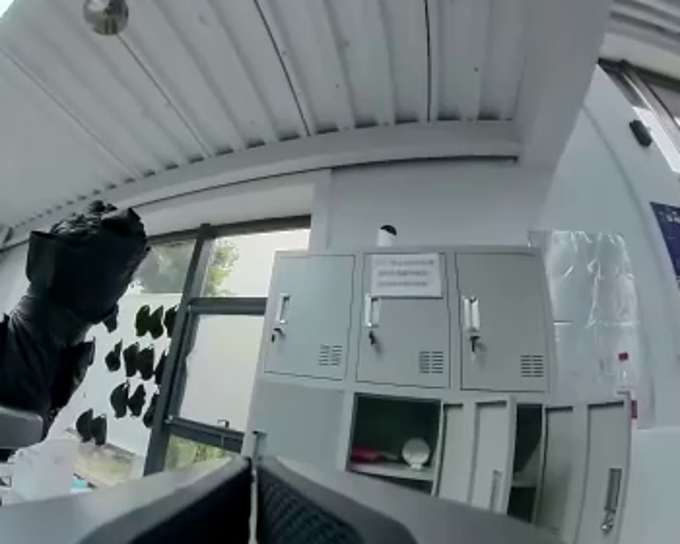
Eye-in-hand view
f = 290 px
In this image, the depth of the spot at (208, 241) is roughly 2.14 meters.
The photo places the spot at (20, 212) at a depth of 2.19 meters.
The actual distance between the spot at (37, 465) and the spot at (323, 243) is close to 2.13 meters.
The spot at (405, 171) is at a depth of 1.78 meters.
The camera depth at the spot at (253, 57) is 1.38 meters.
The range from the camera to the spot at (37, 465) is 0.85 meters.
